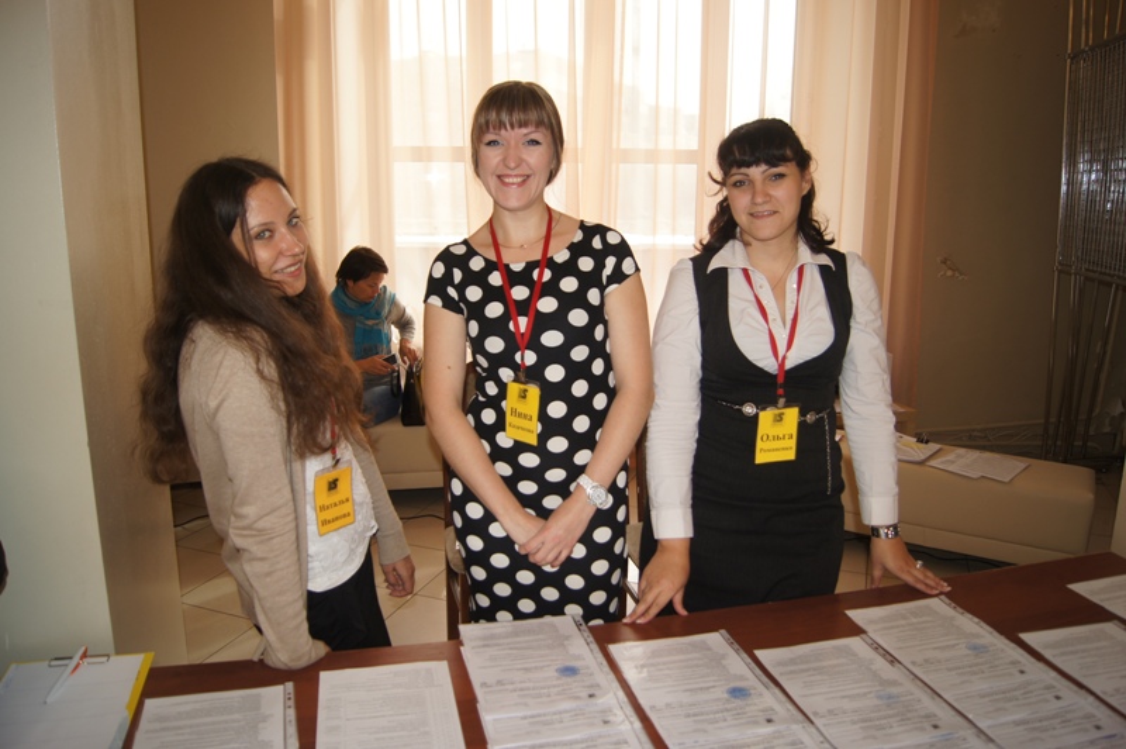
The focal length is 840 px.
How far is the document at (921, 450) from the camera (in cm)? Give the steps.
Endpoints: (896, 436), (940, 449)
Physical span ≈ 19.8 cm
Span in the image = √((940 − 896)² + (449 − 436)²) = 46 px
Distance = focal length × physical span / span in the image = 840 × 19.8 / 46 = 361.6 cm
